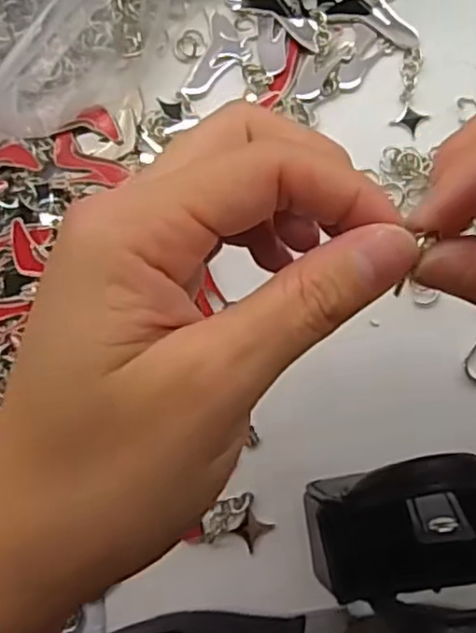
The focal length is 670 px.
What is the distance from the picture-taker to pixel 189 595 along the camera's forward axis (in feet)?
0.924

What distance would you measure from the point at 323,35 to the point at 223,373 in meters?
0.214

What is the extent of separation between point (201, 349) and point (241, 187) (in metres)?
0.036

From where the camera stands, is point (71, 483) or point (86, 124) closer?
point (71, 483)

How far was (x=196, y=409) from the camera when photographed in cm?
13.8

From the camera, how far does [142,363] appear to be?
0.137 metres

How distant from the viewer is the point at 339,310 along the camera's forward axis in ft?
0.498

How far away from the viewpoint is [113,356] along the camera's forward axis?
137mm

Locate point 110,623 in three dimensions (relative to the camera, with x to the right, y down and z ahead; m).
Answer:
(-0.047, 0.116, 0.287)

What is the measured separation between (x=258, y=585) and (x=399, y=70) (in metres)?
0.229

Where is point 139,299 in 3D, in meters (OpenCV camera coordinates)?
(-0.020, -0.004, 0.141)

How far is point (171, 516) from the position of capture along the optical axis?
149mm

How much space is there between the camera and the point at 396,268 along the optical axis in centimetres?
15.2

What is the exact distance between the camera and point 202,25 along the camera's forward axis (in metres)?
0.309

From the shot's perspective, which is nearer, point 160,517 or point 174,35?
point 160,517

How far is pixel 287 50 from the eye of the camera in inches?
11.84

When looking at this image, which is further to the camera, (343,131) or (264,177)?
(343,131)

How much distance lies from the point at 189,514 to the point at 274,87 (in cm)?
21.1

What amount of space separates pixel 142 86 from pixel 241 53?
4.8 cm

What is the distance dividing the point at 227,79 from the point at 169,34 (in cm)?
3.6

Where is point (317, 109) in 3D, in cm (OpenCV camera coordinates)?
(3.7, -9.6, 30.0)
